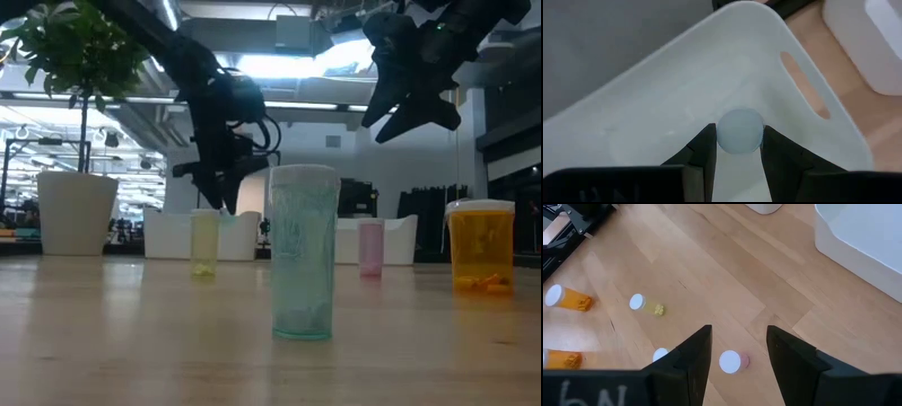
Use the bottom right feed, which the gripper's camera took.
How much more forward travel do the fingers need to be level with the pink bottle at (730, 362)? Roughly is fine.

78 mm

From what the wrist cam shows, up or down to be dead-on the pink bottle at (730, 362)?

Down

